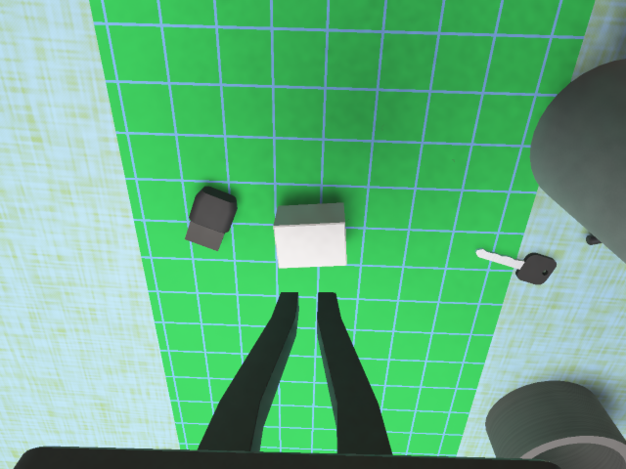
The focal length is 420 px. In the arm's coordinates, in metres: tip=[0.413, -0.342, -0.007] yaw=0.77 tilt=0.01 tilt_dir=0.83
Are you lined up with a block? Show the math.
Block: pixel (310, 235)
Spot straight below the gripper: (313, 227)
Offset right in the picture ≈ -0.002 m
Offset up in the picture ≈ -0.005 m
Picture right, in the arm's axes = (cos(yaw), sin(yaw)) = (cos(0.77), sin(0.77)) = (0.718, 0.696)
Picture up, in the arm's axes = (-sin(yaw), cos(yaw)) = (-0.696, 0.718)
Move = offset right × picture right + offset up × picture up = -0.002 × (0.718, 0.696) + (-0.005) × (-0.696, 0.718) = (0.002, -0.005) m
Goal = tip + move = (0.413, -0.342) + (0.002, -0.005) = (0.415, -0.347) m
Length of the move = √(0.002² + (-0.005)²) = 0.005 m
Lined up (within 0.02 m)? 0.005 < 0.02, so yes
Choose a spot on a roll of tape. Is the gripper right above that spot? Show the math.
Roll of tape: pixel (555, 424)
Spot straight below the gripper: (313, 227)
Offset right in the picture ≈ 0.168 m
Offset up in the picture ≈ -0.156 m
Picture right, in the arm's axes = (cos(yaw), sin(yaw)) = (cos(0.77), sin(0.77)) = (0.718, 0.696)
Picture up, in the arm's axes = (-sin(yaw), cos(yaw)) = (-0.696, 0.718)
Move = offset right × picture right + offset up × picture up = 0.168 × (0.718, 0.696) + (-0.156) × (-0.696, 0.718) = (0.229, 0.005) m
Goal = tip + move = (0.413, -0.342) + (0.229, 0.005) = (0.642, -0.337) m
Length of the move = √(0.229² + 0.005²) = 0.229 m
Lined up (within 0.02 m)? 0.229 ≥ 0.02, so no
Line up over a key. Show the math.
Key: pixel (524, 267)
Spot straight below the gripper: (313, 227)
Offset right in the picture ≈ 0.137 m
Offset up in the picture ≈ -0.044 m
Picture right, in the arm's axes = (cos(yaw), sin(yaw)) = (cos(0.77), sin(0.77)) = (0.718, 0.696)
Picture up, in the arm's axes = (-sin(yaw), cos(yaw)) = (-0.696, 0.718)
Move = offset right × picture right + offset up × picture up = 0.137 × (0.718, 0.696) + (-0.044) × (-0.696, 0.718) = (0.129, 0.064) m
Goal = tip + move = (0.413, -0.342) + (0.129, 0.064) = (0.542, -0.278) m
Length of the move = √(0.129² + 0.064²) = 0.144 m
Already lined up (within 0.02 m)? 0.144 ≥ 0.02, so no
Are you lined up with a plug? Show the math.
Plug: pixel (210, 217)
Spot straight below the gripper: (313, 227)
Offset right in the picture ≈ -0.062 m
Offset up in the picture ≈ -0.001 m
Picture right, in the arm's axes = (cos(yaw), sin(yaw)) = (cos(0.77), sin(0.77)) = (0.718, 0.696)
Picture up, in the arm's axes = (-sin(yaw), cos(yaw)) = (-0.696, 0.718)
Move = offset right × picture right + offset up × picture up = -0.062 × (0.718, 0.696) + (-0.001) × (-0.696, 0.718) = (-0.044, -0.044) m
Goal = tip + move = (0.413, -0.342) + (-0.044, -0.044) = (0.369, -0.386) m
Length of the move = √((-0.044)² + (-0.044)²) = 0.062 m
Lined up (within 0.02 m)? 0.062 ≥ 0.02, so no
